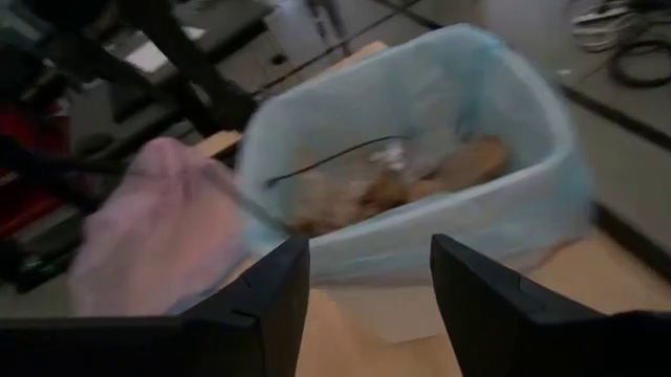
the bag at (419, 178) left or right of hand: right
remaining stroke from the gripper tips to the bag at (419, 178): 22 centimetres
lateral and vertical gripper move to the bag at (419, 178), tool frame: right by 7 centimetres and down by 5 centimetres
